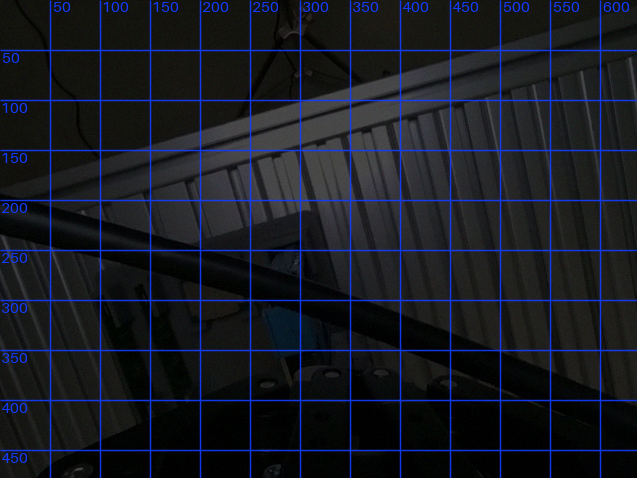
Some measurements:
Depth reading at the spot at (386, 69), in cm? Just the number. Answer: 113.9
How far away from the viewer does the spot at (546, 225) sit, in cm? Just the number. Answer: 34.4
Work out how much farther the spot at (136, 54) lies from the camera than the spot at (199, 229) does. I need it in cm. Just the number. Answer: 79.8
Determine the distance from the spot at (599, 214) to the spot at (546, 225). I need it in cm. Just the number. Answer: 4.6
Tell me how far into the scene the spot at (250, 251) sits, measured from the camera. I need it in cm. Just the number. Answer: 34.2
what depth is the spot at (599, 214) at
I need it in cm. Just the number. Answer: 34.3
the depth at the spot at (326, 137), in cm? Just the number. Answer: 34.0
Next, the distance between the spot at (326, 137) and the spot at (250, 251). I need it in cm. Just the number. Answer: 11.8
